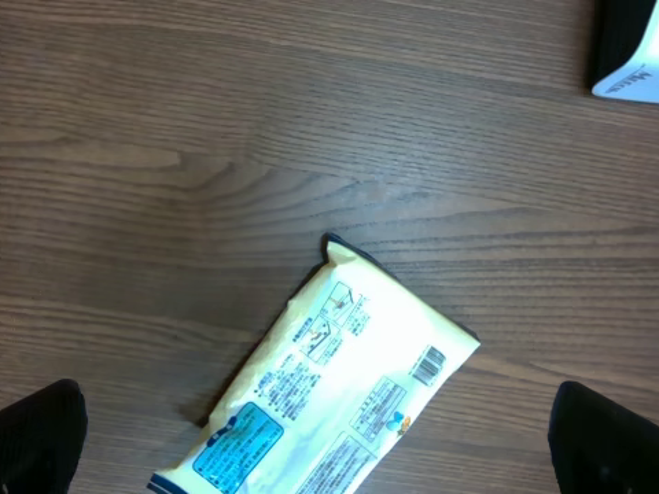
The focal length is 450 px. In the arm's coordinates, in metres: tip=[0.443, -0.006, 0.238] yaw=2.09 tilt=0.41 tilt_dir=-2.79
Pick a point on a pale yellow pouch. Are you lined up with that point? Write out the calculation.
Pale yellow pouch: pixel (359, 354)
Spot straight below the gripper: (286, 275)
Error right in the picture ≈ 0.051 m
Error up in the picture ≈ -0.053 m
Picture right, in the arm's axes = (cos(yaw), sin(yaw)) = (cos(2.09), sin(2.09)) = (-0.496, 0.868)
Picture up, in the arm's axes = (-sin(yaw), cos(yaw)) = (-0.868, -0.496)
Move = error right × picture right + error up × picture up = 0.051 × (-0.496, 0.868) + (-0.053) × (-0.868, -0.496) = (0.021, 0.071) m
Target = tip + move = (0.443, -0.006) + (0.021, 0.071) = (0.464, 0.065) m
Distance to move = √(0.021² + 0.071²) = 0.074 m
Lined up (within 0.02 m)? 0.074 ≥ 0.02, so no
